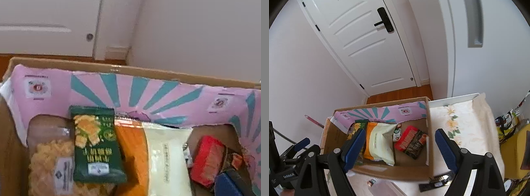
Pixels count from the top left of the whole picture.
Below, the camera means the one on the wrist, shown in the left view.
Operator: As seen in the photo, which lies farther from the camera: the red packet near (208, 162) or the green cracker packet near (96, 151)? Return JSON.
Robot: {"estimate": "red packet"}
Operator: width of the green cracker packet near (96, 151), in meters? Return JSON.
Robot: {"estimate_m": 0.047}
